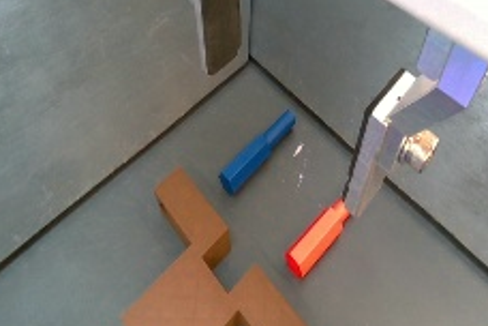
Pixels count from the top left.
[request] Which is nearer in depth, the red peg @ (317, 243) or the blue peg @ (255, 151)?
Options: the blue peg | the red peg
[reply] the red peg
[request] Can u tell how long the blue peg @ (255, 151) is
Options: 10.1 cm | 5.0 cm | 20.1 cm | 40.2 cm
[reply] 10.1 cm
